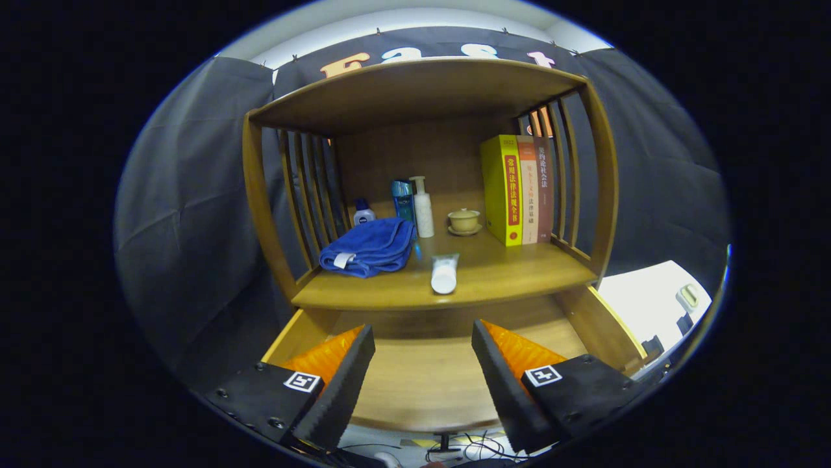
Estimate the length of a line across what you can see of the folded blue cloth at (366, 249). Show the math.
True span ≈ 21.3 cm
Endpoints: (319, 261), (415, 238)
Apparent span = √((415 - 319)² + (261 - 238)²) = 99 px
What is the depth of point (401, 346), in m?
0.363
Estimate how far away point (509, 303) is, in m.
0.429
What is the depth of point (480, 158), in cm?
54.5
